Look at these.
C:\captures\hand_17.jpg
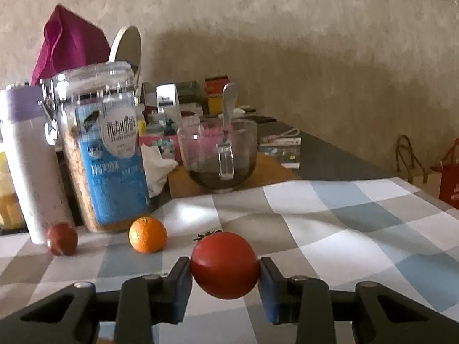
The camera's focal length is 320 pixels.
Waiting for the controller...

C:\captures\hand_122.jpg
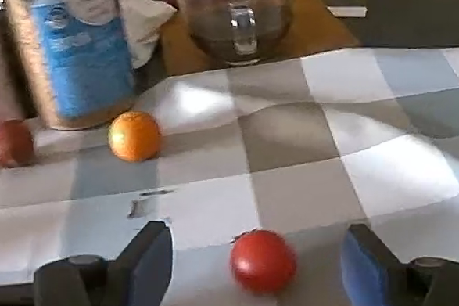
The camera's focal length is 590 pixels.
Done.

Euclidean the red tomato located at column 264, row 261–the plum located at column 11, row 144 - 23.2 centimeters
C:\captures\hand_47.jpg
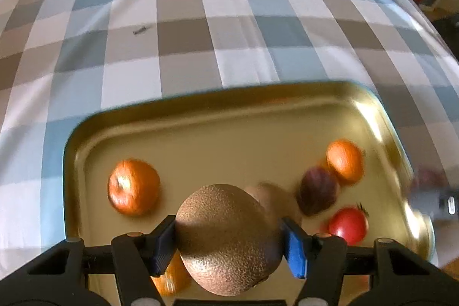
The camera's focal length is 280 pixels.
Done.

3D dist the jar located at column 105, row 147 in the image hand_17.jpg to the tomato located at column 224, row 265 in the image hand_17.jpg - 24.0 centimeters
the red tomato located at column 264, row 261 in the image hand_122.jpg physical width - 3.6 centimeters
